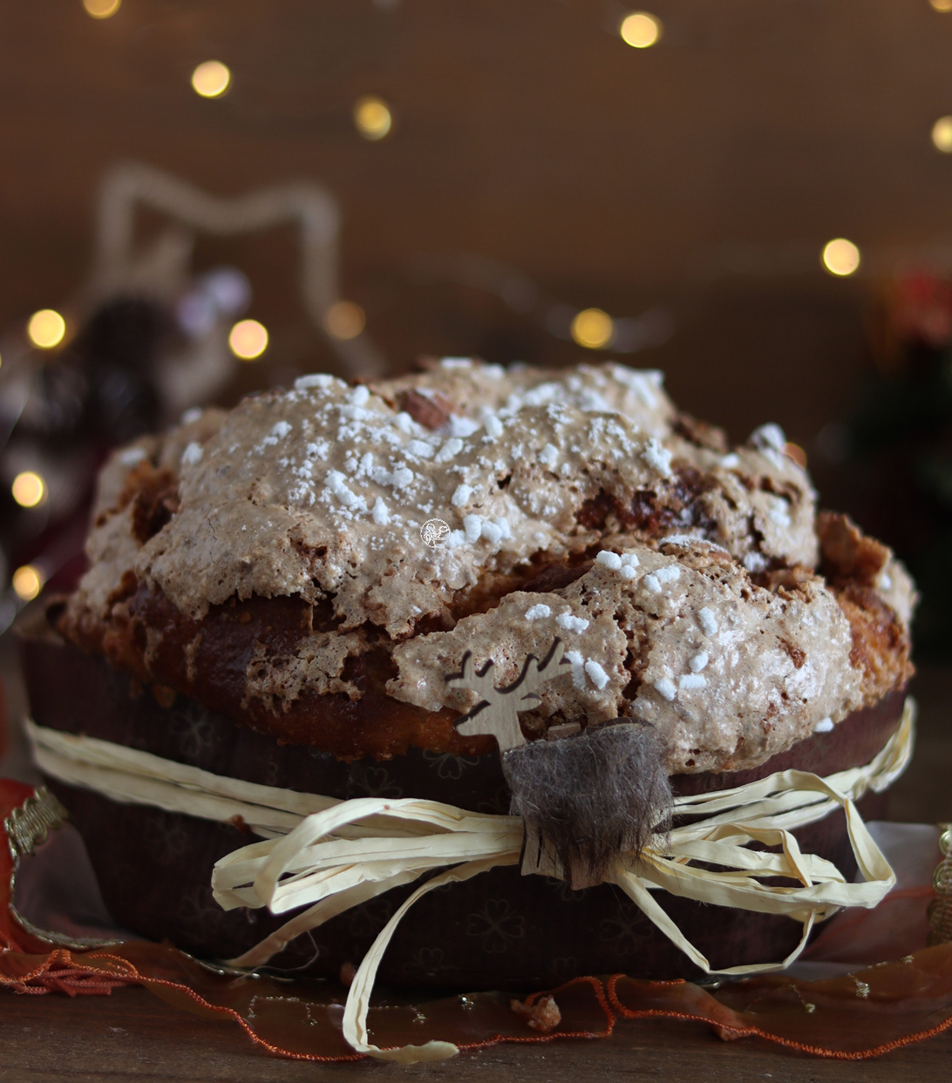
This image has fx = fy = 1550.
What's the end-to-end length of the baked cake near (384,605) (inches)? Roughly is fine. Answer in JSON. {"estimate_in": 9}
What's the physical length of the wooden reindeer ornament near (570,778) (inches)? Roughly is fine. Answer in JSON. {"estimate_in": 2}
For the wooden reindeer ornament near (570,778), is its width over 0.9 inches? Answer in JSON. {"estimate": true}
